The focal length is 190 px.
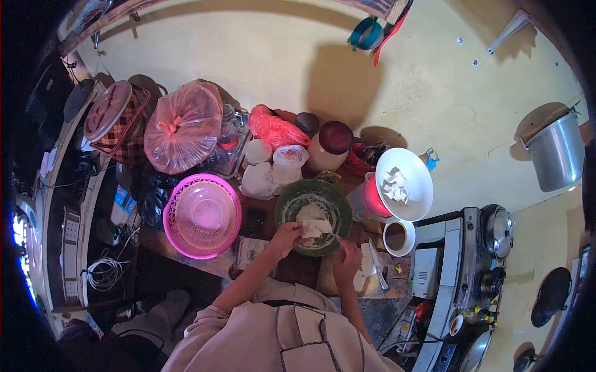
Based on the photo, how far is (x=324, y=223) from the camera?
47.1 cm

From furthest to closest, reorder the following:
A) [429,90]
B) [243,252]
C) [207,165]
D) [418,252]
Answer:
[418,252] > [207,165] > [243,252] > [429,90]

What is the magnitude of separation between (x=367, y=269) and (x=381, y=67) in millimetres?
642

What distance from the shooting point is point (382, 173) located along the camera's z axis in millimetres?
475

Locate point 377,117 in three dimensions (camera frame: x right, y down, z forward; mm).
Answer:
(240, -233, 577)

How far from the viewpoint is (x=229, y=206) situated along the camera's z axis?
1.885 ft

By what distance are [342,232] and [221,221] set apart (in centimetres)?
40.7

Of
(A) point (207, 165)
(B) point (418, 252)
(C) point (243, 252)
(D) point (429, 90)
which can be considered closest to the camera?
(D) point (429, 90)

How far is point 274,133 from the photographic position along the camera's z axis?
55.1 centimetres

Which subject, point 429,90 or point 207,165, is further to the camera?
point 207,165

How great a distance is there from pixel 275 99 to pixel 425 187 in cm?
55.5

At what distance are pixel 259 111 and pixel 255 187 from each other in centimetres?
26.4

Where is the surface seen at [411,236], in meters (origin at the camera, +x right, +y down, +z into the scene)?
(0.414, 0.192, 0.648)

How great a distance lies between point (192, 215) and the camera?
56.8 centimetres

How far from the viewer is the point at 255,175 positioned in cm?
55.0

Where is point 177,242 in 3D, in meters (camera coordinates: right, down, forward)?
(-0.394, 0.170, 0.472)

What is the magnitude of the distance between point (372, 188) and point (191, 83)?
66.8 cm

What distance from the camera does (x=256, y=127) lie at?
23.07 inches

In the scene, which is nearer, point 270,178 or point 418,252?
point 270,178

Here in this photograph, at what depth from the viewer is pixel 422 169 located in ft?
1.49

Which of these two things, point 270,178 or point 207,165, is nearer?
point 270,178

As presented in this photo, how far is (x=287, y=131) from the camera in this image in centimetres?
55.2

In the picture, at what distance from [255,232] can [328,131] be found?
0.39m
